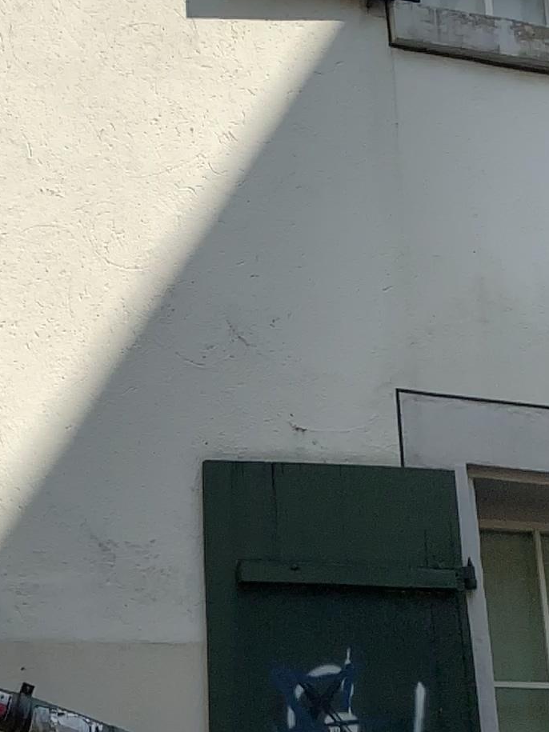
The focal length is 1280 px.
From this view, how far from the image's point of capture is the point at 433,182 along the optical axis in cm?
421

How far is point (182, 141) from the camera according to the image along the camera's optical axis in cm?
395

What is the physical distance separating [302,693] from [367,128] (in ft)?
5.97

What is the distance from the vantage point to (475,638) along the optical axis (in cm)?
383

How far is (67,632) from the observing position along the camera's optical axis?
3331 millimetres

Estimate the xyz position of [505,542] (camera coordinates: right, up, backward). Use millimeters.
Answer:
(757, -581, -4259)

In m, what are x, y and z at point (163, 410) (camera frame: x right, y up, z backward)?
(-0.32, -0.13, -3.64)

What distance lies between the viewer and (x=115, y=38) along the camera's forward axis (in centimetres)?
399

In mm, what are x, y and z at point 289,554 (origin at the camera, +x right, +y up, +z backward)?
(42, -528, -3592)

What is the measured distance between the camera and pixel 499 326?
13.4 feet

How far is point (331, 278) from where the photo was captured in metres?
3.96

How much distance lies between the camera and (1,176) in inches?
145

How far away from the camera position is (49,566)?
338 cm
